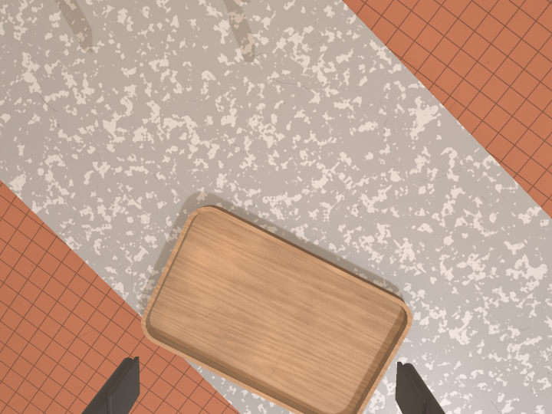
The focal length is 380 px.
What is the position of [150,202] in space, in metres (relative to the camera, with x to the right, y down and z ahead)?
(-0.093, -0.004, 0.283)

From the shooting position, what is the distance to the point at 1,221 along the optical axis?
0.294 meters

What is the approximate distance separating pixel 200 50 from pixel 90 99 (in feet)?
0.288

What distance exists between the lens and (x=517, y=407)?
28.3 centimetres

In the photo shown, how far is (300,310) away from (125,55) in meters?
0.223

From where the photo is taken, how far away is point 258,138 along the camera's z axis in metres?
0.273

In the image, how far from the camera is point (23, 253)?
296mm

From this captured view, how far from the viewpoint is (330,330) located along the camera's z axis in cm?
28.2

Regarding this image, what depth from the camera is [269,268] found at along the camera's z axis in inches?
11.01

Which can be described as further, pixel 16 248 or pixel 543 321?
pixel 16 248

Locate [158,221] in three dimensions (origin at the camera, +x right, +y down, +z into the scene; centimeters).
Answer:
(-8.7, 1.1, 28.4)

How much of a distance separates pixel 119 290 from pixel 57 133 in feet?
0.414

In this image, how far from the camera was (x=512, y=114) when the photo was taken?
26.3 cm

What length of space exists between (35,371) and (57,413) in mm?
39

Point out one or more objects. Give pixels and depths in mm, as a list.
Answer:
- tray [274,317]: 284 mm

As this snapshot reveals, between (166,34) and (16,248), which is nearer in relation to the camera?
(166,34)

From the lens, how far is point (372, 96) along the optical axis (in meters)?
0.265
